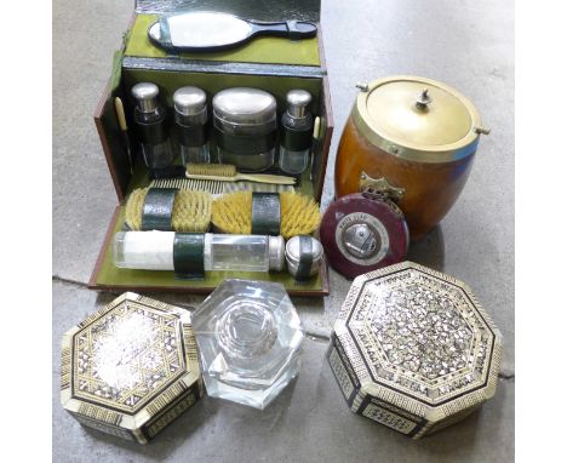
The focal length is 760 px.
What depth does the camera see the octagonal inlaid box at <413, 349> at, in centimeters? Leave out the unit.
70.7

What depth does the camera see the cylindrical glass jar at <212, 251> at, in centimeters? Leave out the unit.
81.7

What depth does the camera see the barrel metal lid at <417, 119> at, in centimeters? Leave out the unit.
78.7

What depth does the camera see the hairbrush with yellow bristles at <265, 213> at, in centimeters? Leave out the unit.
82.6

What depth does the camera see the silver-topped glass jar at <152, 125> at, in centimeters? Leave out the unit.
85.7

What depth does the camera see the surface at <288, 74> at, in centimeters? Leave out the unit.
84.9

